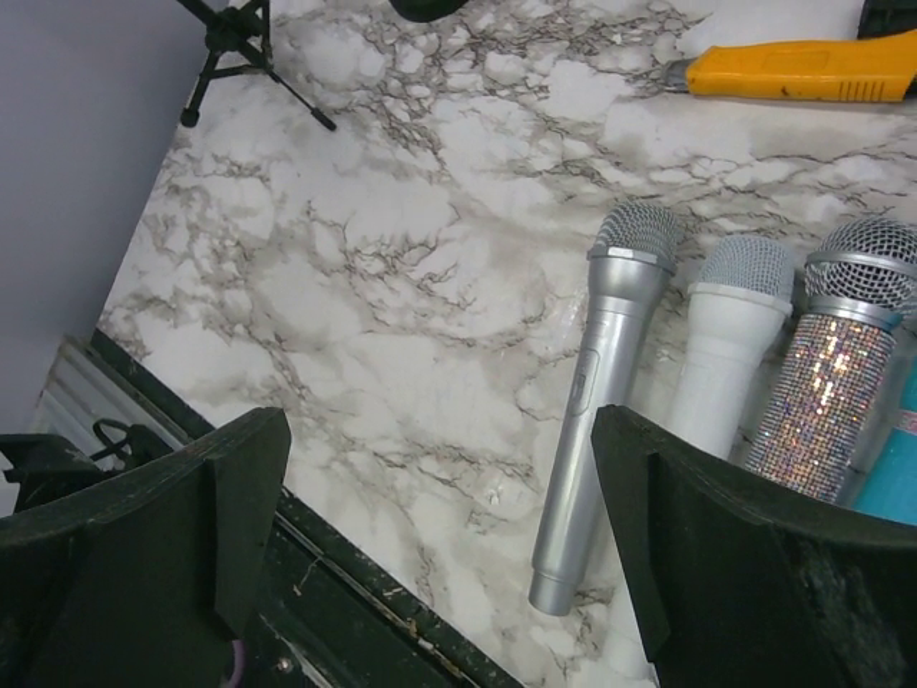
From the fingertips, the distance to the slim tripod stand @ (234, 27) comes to 42.6 centimeters.
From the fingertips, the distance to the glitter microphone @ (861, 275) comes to 21.4 centimeters.
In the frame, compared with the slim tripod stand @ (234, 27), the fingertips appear lower.
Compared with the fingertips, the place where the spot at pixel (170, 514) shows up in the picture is lower.
